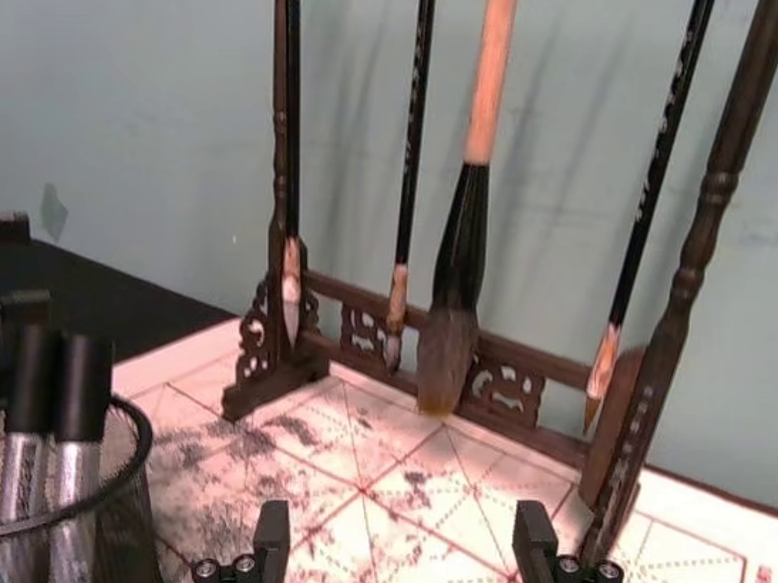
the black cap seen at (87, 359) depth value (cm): 23.9
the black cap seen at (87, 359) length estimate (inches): 1.8
